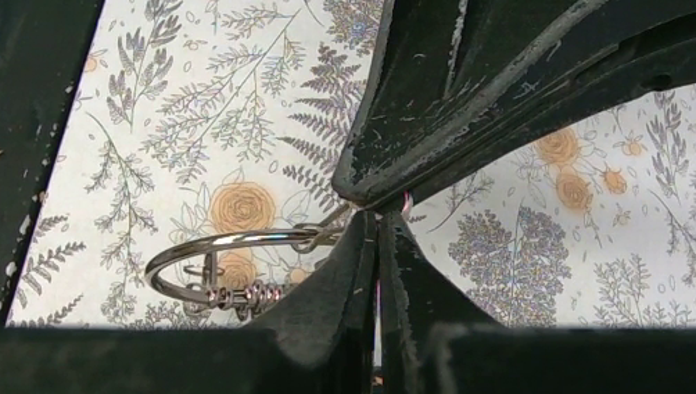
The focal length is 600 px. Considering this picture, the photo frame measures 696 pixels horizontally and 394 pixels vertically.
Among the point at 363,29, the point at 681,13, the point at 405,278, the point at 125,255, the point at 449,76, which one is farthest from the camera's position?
the point at 363,29

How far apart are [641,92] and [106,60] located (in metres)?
0.342

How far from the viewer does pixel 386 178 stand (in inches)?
5.80

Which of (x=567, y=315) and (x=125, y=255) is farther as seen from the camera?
(x=567, y=315)

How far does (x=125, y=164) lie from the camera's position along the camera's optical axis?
37.3 cm

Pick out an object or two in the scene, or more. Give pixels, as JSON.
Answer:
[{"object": "silvery keyring", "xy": [218, 262]}]

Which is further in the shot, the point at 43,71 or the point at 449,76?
the point at 43,71

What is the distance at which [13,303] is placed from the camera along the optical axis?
1.109 feet

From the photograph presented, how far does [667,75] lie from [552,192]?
30.0 centimetres

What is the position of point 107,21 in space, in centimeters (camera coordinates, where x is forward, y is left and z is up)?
(39.9, 15.9, 11.7)

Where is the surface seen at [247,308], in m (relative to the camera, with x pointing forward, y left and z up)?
(0.361, 0.058, -0.065)

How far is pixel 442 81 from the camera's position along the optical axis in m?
0.147

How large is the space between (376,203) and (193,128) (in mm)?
264

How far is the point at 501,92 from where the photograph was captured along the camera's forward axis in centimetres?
13.3

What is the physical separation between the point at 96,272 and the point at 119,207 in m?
0.040

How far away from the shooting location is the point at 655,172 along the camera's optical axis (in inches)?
18.00

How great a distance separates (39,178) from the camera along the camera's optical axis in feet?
1.182

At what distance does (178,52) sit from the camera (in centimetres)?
40.3
